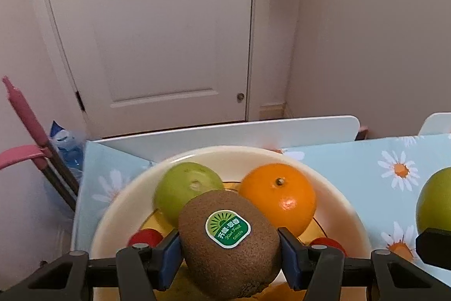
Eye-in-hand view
Using only one horizontal arrow key, which one, left or right, walks a crosshair from the brown kiwi at column 230, row 244 onto the white door at column 157, row 16?
Left
Tapping the white door at column 157, row 16 on its left edge sends it which way, toward the centre or away from the centre of the image?
Toward the centre
To push the cream fruit bowl at column 347, row 211 aside, should the gripper travel along the right or left part of the frame?
Right
